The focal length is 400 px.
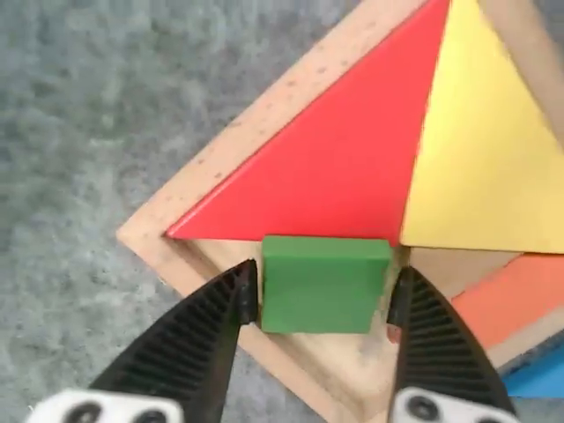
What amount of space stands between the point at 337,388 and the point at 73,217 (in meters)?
0.109

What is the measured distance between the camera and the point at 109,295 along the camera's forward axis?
136mm

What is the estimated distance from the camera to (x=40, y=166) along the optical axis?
0.392ft

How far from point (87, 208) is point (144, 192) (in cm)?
1.9

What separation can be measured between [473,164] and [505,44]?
3.0 centimetres

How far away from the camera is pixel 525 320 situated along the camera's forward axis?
13.0cm

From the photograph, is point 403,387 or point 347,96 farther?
point 347,96

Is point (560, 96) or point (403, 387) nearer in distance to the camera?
point (403, 387)

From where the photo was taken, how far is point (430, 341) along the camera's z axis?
3.60 inches

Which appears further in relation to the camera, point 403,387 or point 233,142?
point 233,142

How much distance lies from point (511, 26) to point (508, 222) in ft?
0.172

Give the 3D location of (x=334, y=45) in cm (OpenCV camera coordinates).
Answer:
(1.4, -4.0, 10.0)

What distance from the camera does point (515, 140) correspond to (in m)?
0.107

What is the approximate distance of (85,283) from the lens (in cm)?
13.5

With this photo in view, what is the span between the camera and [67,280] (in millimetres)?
134

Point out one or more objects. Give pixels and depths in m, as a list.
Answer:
- yellow triangle (476, 159): 0.109 m
- red triangle (344, 150): 0.108 m
- square wooden tray (265, 131): 0.108 m
- green square block (325, 284): 0.118 m

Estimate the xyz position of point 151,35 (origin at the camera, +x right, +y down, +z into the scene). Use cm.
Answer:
(-3.3, -4.5, 10.6)

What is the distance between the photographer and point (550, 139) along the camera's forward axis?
107 millimetres
